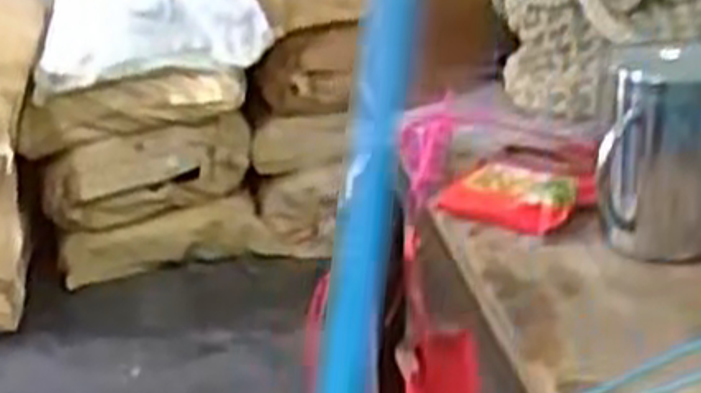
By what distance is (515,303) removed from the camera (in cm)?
76.5

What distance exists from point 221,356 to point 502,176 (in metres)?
1.71

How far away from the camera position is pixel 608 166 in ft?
2.58

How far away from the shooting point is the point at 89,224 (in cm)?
293.8

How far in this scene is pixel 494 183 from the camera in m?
0.90

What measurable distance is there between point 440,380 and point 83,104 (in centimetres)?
171.9

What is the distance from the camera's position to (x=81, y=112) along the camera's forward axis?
113.33 inches

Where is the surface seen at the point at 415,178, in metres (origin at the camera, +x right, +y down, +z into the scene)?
(0.049, -0.014, 0.967)

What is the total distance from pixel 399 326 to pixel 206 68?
1.73 m

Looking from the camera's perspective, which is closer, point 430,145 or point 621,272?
point 621,272

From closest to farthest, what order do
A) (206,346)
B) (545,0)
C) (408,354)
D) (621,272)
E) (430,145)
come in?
(621,272), (430,145), (545,0), (408,354), (206,346)

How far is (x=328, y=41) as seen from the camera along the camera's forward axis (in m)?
2.75

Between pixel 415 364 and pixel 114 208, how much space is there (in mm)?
1796

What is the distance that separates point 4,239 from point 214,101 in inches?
23.28

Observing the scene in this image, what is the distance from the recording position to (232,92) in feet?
9.33

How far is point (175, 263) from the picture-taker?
2964mm

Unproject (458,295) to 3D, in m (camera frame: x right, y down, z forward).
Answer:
(0.110, 0.100, 1.306)

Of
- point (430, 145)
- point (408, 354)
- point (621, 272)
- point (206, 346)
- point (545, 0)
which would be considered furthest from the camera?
point (206, 346)

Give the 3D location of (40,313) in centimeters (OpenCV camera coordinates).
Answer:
(-69.4, 26.2, 290.4)

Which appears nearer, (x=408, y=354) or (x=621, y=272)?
(x=621, y=272)

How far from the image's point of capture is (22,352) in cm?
260.7

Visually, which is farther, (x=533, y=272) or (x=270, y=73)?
(x=270, y=73)

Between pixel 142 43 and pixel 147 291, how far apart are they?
55.9 centimetres
